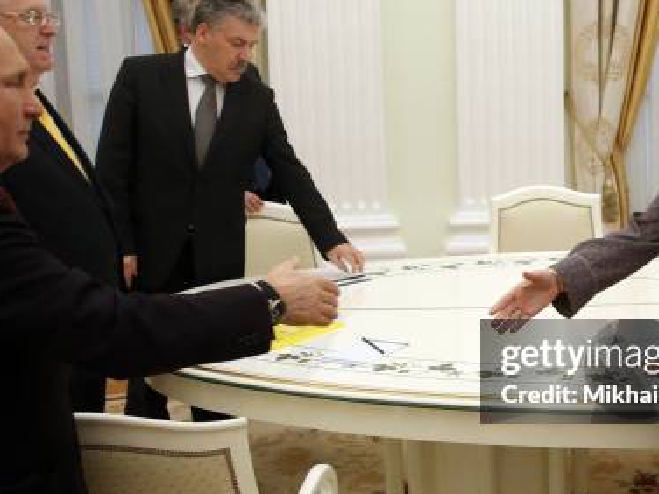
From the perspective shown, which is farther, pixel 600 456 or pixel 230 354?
pixel 600 456

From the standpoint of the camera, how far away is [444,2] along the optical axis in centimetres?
459

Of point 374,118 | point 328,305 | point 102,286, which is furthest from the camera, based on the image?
point 374,118

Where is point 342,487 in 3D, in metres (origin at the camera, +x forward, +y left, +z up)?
(3.22, -0.05, -0.81)

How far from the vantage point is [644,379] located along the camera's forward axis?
1852mm

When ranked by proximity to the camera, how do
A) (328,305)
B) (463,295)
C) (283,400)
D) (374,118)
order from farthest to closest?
(374,118)
(463,295)
(283,400)
(328,305)

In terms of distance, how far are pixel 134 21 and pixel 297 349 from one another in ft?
9.68

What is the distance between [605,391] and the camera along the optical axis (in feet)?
5.98

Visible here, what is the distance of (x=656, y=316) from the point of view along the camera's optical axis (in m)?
2.32

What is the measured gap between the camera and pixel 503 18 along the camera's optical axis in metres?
4.53

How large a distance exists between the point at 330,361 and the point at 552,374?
470mm

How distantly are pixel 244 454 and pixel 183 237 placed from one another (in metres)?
1.54

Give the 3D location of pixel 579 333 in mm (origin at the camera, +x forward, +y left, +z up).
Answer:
(2229, -592, -206)

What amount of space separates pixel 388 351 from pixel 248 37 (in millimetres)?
1131

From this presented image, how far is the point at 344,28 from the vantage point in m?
4.51

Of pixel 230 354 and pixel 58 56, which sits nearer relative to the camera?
pixel 230 354

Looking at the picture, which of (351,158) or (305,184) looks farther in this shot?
(351,158)

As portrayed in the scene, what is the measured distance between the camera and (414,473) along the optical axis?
96.0 inches

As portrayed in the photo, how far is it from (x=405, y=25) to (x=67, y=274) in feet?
11.8

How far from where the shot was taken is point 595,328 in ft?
7.36

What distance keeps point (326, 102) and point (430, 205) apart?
73 centimetres

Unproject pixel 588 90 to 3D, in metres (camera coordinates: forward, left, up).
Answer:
(4.63, -1.27, 0.77)

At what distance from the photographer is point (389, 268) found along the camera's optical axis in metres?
3.11
